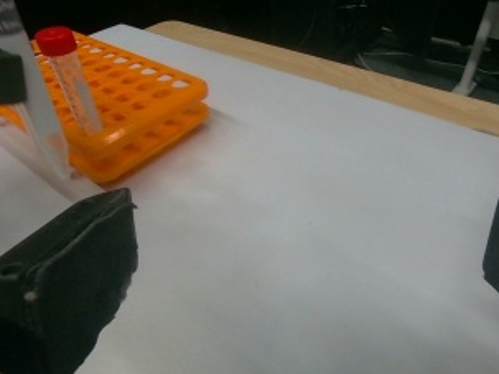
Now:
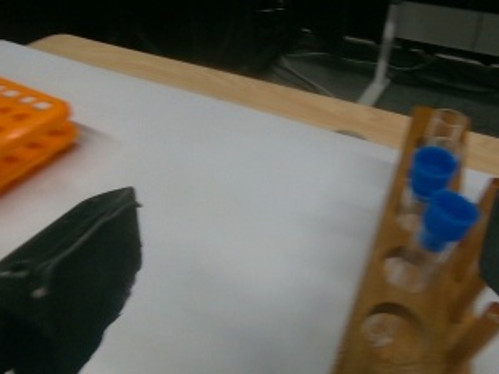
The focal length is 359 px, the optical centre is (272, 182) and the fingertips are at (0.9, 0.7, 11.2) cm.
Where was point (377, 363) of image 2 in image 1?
out of view
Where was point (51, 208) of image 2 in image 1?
[188, 186]
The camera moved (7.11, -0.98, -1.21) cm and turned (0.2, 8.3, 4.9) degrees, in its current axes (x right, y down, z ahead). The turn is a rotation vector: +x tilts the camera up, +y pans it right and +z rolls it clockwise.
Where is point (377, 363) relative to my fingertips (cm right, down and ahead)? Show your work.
Same point in image 1: out of view, so can't triangulate
Estimated depth ≈ 12.3 cm
Right of the camera = (x - centre x) * depth / focal length = (377 - 272) * 12.3 / 359 = 3.6 cm
Down from the camera = (y - centre y) * depth / focal length = (363 - 182) * 12.3 / 359 = 6.2 cm
Offset = (right, down, depth) - fingertips = (3.6, 6.2, 12.3) - (0.9, 0.7, 11.2) = (2.7, 5.5, 1.1) cm
Is that point where the fingertips would close? no
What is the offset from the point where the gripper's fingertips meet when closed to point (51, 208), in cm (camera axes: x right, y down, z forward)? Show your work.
Same point in image 1: (188, 186)
Lens distortion: small
With the camera's turn undone = (188, 186) rotated by (-0.2, -8.3, -4.9) degrees = (132, 197)
Disparity in x = 132 - 51 = 81 px
Pixels from centre = 132 - 272 = -140 px
Depth = (focal length * move right - pixels from centre * move ahead) / disparity = (359 * 7.11 - (-140) * (-1.21)) / 81 = (2552.49 - 169.4) / 81 = 2383.09 / 81 = 29.4 cm
Right of the camera = (x - centre x) * depth / focal length = (51 - 272) * 29.4 / 359 = -18.1 cm
Down from the camera = (y - centre y) * depth / focal length = (208 - 182) * 29.4 / 359 = 2.1 cm
Offset = (right, down, depth) - fingertips = (-18.1, 2.1, 29.4) - (0.9, 0.7, 11.2) = (-19.0, 1.4, 18.2) cm
Is that point where the fingertips would close? no
